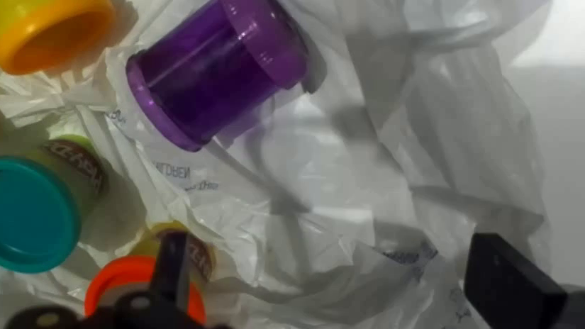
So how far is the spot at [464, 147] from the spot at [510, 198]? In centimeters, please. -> It comes to 2.2 cm.
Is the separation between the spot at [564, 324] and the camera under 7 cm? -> No
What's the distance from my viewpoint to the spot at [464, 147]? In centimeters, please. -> Somewhere near 17.1 cm.
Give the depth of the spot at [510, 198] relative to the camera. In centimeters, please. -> About 17.4 cm.
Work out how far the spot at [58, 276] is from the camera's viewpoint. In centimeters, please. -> The depth is 23.6 cm.
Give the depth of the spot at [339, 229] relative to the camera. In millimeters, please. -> Roughly 242 mm.
